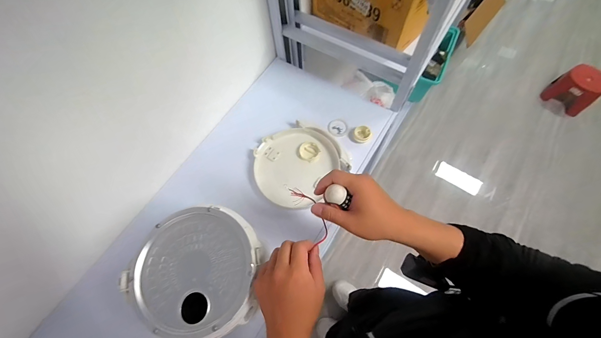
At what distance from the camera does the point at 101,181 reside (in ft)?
2.12

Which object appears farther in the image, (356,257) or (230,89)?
(356,257)

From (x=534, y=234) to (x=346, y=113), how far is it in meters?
1.66

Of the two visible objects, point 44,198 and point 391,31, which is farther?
point 391,31

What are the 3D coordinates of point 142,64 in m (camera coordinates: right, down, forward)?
(-0.371, -0.245, 0.622)

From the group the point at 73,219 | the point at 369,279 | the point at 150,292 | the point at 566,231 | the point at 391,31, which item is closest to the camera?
the point at 150,292

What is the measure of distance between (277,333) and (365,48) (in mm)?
666

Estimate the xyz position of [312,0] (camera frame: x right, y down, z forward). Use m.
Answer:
(0.037, -0.533, 0.836)

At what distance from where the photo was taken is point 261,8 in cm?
68.0

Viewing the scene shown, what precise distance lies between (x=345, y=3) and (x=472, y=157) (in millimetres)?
1551

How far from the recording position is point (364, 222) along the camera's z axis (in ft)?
1.15

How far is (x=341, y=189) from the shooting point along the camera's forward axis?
0.36 metres

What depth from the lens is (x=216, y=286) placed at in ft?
1.30

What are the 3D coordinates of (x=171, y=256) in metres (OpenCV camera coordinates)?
(-0.202, 0.138, 0.417)

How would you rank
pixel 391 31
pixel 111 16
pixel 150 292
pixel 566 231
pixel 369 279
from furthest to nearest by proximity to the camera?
pixel 566 231, pixel 369 279, pixel 391 31, pixel 111 16, pixel 150 292

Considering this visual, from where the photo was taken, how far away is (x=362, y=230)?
354 mm

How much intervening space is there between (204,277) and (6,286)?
0.89 metres

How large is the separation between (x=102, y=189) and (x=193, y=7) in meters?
0.50

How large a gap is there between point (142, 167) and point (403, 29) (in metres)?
0.78

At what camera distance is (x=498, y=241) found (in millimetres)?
361

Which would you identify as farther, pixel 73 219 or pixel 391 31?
pixel 391 31

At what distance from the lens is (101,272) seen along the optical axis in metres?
0.65

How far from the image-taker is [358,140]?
2.234ft
